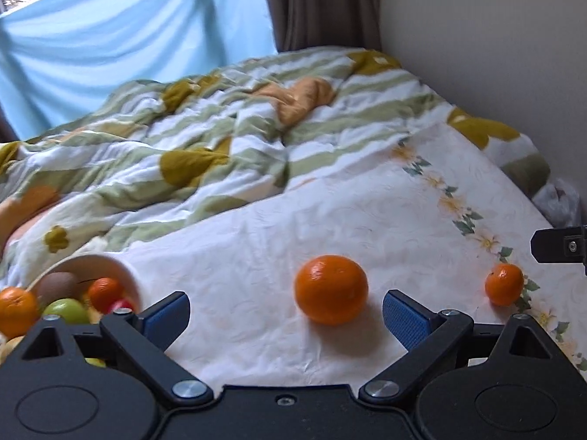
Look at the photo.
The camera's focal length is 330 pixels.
Planning a pinch grasp: is the large orange @ [331, 289] narrower than the 7.4cm finger gap? True or false?
true
Which of these two is further from the camera: the large orange @ [331, 289], the white flowered cloth?
the white flowered cloth
In this image, which is closer: the bowl or the small orange @ [504, 284]?
the small orange
